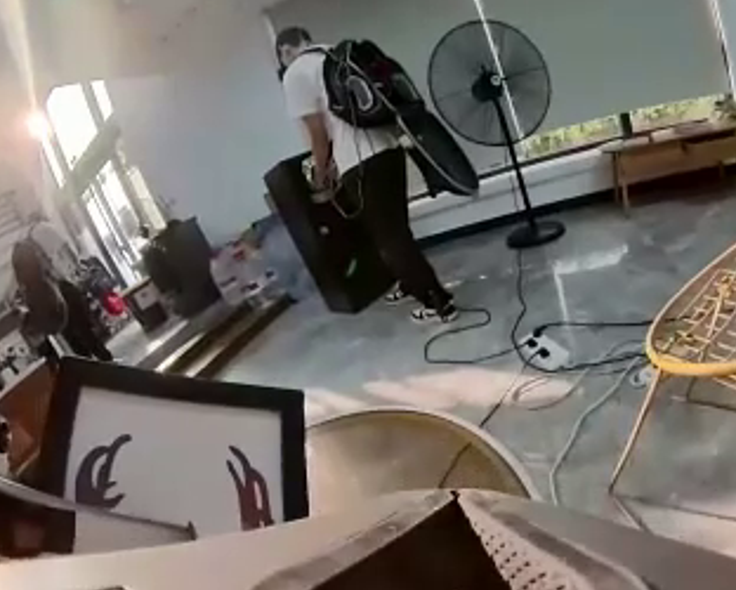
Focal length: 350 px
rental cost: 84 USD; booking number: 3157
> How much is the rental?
84 USD
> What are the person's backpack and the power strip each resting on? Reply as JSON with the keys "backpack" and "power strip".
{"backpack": "the person's back", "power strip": "the floor"}
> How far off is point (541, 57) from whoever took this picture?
1.67 meters
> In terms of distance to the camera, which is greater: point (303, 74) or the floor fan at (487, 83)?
the floor fan at (487, 83)
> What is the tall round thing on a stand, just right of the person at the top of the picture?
A black pedestal fan
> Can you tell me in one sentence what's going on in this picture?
A person in a white shirt and dark trousers, with bags on their back, is handling a large black box in a bright room with a grey floor, furniture and trailing cables.
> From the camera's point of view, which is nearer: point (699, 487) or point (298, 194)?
point (699, 487)
